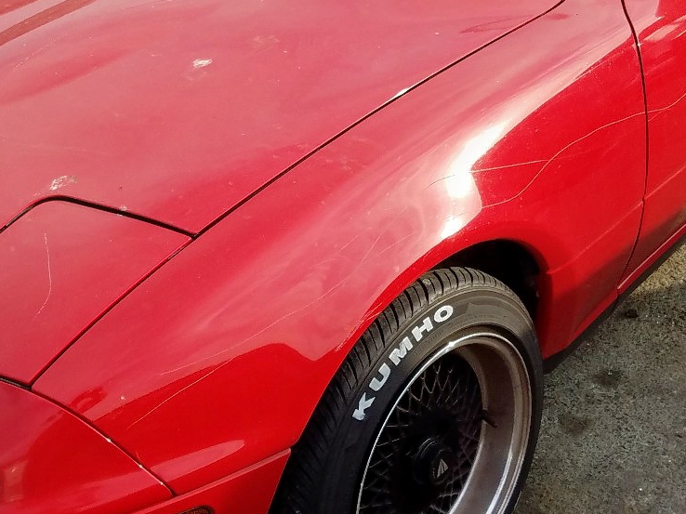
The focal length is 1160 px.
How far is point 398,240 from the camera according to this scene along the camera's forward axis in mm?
1852

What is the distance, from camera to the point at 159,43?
90.5 inches

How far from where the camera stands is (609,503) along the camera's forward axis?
2.48 m

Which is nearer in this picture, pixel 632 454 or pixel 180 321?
pixel 180 321

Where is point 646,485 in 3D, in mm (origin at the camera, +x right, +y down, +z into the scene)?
(640, 483, 2524)

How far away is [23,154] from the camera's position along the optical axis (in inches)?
78.1

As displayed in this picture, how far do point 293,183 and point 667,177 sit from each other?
1029 millimetres

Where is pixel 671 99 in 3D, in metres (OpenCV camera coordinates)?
(0.68, -0.33, 2.44)

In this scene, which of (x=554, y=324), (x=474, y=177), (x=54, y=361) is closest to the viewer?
(x=54, y=361)

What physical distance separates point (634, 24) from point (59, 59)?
1152 mm

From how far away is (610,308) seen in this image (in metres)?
2.61

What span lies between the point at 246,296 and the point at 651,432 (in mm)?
1347

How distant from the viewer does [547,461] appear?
261cm

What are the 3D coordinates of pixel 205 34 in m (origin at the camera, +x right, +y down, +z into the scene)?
(-0.27, -0.44, 2.31)

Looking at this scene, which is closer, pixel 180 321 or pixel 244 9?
pixel 180 321

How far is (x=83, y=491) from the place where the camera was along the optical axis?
157cm

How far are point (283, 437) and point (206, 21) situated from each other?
1.00 m

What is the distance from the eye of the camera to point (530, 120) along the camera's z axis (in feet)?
6.88

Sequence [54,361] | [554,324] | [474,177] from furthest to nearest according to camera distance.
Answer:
[554,324] → [474,177] → [54,361]

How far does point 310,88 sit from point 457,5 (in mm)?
436

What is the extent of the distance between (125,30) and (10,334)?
94 centimetres

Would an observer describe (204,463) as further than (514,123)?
No

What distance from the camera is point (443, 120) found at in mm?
2006
